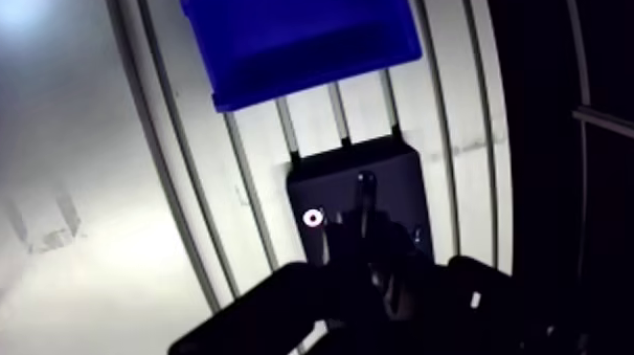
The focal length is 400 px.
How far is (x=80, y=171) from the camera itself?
35.2 cm

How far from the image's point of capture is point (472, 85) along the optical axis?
0.373m

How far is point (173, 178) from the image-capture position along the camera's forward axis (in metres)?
0.377

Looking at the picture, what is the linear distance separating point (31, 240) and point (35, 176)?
8.0cm

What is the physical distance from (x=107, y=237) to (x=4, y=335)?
276mm

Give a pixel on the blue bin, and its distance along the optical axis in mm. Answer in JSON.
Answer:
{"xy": [300, 35], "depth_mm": 344}

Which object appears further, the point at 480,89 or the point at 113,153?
the point at 480,89

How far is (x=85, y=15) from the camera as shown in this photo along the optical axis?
0.307 m

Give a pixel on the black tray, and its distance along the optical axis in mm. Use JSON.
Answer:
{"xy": [400, 180], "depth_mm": 369}

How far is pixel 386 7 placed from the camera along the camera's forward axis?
13.20 inches

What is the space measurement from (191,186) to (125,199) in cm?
7.0

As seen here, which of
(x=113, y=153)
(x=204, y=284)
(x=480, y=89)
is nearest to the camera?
(x=113, y=153)

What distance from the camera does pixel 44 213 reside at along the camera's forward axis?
361mm

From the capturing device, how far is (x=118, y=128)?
0.345 metres

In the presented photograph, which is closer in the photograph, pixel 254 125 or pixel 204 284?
pixel 254 125

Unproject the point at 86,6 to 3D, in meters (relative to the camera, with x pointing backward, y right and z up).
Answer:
(-0.305, -0.212, 0.162)

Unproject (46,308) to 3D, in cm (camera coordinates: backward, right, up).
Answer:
(-39.8, -33.5, -16.3)

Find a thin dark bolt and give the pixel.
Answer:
(365,193)

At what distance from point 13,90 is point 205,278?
0.292 meters

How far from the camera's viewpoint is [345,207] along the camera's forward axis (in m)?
0.389
